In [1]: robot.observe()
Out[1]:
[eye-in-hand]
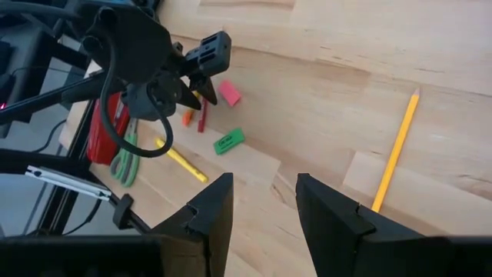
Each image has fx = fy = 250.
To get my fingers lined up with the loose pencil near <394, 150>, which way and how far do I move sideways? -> 14.8 cm right
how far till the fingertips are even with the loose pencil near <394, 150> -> 14.4 cm
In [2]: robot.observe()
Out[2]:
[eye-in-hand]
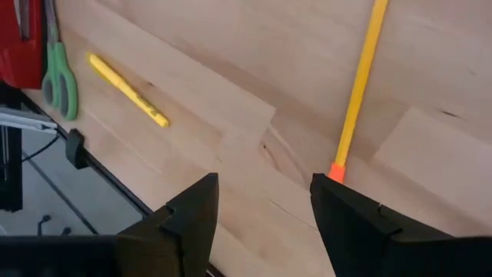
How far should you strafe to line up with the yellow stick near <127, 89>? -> 13.9 cm left
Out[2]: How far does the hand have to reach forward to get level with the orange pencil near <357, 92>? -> 7.2 cm
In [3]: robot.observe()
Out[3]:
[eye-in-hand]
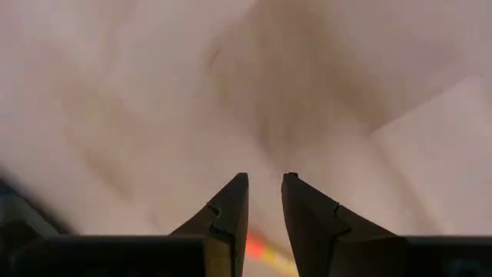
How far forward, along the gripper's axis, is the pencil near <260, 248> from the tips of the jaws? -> 2.5 cm
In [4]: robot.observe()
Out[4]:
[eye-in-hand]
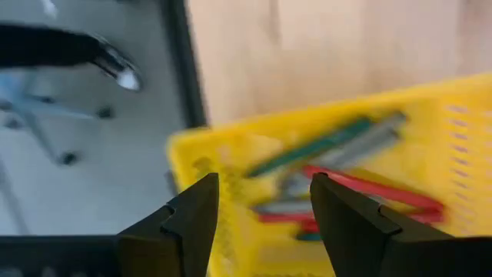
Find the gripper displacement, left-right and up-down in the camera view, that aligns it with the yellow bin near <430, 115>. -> 9.2 cm right, 2.1 cm up
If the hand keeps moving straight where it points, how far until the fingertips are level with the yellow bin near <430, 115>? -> 3.6 cm
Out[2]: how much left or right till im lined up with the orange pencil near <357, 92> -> 6.6 cm right
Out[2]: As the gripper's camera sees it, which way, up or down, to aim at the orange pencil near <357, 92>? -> Up
